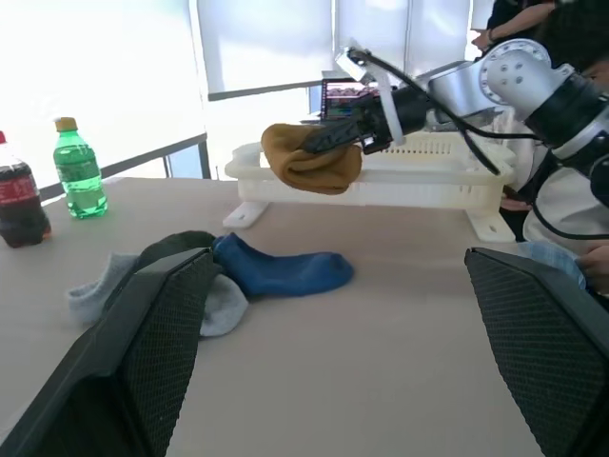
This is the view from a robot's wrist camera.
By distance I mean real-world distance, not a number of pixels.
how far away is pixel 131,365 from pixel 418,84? Approx. 36.2 centimetres
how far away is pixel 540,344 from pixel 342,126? Approx. 33.4 centimetres
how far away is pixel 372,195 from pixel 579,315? Approx. 38.1 centimetres
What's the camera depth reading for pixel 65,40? Approx. 90.0 centimetres
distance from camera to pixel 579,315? Approx. 6.3 centimetres
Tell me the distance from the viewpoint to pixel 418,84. Approx. 35.4 centimetres
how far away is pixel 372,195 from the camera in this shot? Approx. 43.8 centimetres
